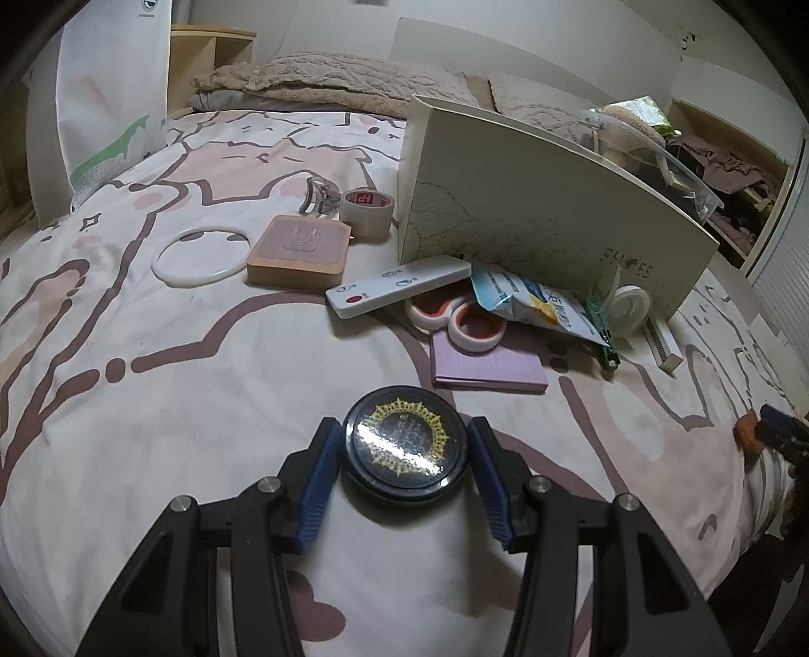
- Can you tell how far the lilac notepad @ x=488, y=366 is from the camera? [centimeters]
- 15.9 cm.
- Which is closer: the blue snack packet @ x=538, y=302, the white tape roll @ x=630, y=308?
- The blue snack packet.
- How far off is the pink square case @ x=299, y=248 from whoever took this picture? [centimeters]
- 18.9 cm.
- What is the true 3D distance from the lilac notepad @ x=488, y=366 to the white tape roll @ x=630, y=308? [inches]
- 5.6 in.
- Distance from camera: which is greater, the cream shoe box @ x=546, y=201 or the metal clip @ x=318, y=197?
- The metal clip.
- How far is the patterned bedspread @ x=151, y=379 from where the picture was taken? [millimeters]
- 112 mm.
